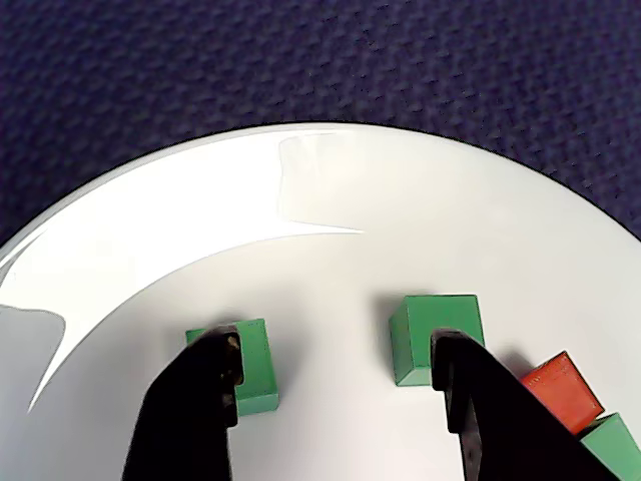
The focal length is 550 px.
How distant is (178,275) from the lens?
164 millimetres

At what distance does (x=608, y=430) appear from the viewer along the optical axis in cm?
14.2

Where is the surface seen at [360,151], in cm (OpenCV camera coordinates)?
(0.0, -2.6, 17.0)

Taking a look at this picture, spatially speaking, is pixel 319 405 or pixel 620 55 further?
pixel 620 55

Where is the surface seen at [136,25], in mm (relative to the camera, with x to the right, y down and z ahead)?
(-92, -86, 192)

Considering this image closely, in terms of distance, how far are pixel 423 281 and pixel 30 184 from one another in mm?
144

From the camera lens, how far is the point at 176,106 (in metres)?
0.187

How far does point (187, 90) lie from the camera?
0.190 m

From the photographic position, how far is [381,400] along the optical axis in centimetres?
16.0

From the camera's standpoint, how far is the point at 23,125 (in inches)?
6.74

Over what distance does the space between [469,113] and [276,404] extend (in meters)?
0.129

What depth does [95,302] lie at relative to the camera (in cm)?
15.1

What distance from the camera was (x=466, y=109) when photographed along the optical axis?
0.206 meters

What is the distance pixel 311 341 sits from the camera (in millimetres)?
164

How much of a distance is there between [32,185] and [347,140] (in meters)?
0.115

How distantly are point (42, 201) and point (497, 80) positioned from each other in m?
0.184

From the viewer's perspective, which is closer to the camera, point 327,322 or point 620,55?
point 327,322

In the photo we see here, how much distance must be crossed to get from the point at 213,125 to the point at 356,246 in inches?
2.62

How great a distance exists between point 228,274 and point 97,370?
0.053 metres

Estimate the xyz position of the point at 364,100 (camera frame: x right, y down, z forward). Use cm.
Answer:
(0.1, -5.0, 20.0)
